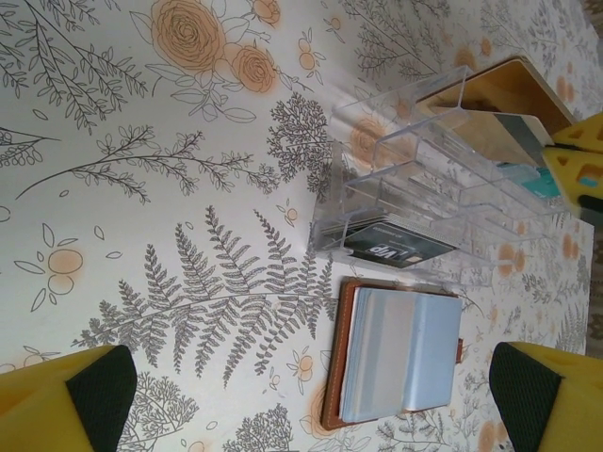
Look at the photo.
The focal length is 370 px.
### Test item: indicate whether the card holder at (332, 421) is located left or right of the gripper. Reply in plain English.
Relative to the gripper, the card holder at (332, 421) is on the right.

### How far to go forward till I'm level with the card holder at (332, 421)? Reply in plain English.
The gripper's remaining advance to be level with the card holder at (332, 421) is 3.9 in.

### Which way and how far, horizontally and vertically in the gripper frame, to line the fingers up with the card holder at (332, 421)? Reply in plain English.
The sideways and vertical offset from the gripper's axis to the card holder at (332, 421) is 0.7 in right and 6.3 in down.

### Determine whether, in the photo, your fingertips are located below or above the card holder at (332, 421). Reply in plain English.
The fingertips appear above the card holder at (332, 421) in the photo.

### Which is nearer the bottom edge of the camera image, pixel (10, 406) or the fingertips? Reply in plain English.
Pixel (10, 406) is nearer the bottom of the camera image than the fingertips.

